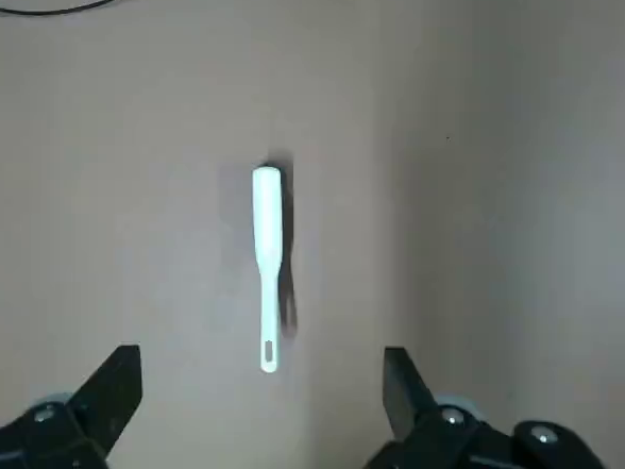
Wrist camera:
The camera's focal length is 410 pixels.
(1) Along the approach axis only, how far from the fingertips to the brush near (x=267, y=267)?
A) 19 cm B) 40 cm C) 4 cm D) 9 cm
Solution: B
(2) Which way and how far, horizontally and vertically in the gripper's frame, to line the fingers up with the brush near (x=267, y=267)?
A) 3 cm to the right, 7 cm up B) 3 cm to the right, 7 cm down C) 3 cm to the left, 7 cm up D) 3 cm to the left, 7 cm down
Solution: D
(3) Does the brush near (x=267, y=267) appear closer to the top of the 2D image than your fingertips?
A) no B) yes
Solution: B
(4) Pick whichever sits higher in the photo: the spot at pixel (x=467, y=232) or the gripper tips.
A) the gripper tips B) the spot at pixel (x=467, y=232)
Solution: B
